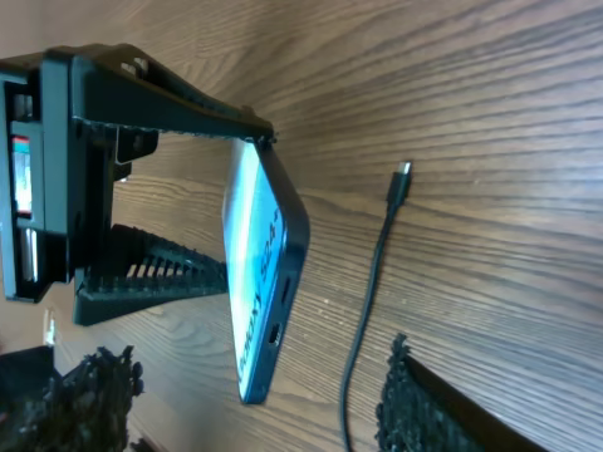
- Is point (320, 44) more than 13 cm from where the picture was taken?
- Yes
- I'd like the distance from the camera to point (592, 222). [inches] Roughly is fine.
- Approximately 8 in
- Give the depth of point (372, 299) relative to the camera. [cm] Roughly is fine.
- Approximately 29 cm
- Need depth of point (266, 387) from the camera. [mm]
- Approximately 132 mm
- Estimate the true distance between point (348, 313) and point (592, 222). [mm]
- Approximately 157 mm
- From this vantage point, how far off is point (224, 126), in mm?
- Approximately 159 mm
